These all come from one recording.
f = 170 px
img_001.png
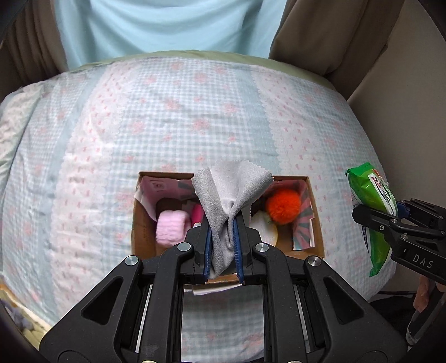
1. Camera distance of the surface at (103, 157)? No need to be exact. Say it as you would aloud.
thirty-five centimetres
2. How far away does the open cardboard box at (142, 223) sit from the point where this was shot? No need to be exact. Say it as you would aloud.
twenty-five centimetres
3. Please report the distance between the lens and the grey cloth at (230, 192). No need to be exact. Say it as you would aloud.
twelve centimetres
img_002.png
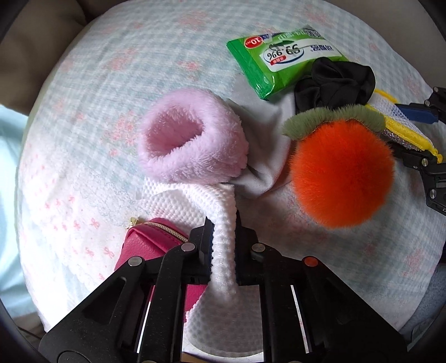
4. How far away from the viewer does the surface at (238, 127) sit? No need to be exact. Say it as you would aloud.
nine centimetres
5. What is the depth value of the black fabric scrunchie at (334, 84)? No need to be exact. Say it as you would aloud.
nine centimetres
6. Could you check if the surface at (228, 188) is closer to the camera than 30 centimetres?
yes
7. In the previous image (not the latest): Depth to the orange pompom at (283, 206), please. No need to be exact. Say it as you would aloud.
thirty-one centimetres
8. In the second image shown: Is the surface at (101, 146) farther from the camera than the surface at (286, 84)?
yes
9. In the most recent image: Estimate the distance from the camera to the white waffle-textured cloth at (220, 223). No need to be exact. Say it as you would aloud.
nine centimetres
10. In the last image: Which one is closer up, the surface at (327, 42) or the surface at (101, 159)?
the surface at (327, 42)
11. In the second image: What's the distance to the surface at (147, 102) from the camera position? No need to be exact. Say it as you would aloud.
fifteen centimetres
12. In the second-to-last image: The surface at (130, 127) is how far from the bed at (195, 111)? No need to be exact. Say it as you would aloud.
eighteen centimetres
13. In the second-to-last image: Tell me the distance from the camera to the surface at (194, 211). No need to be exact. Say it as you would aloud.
thirty centimetres
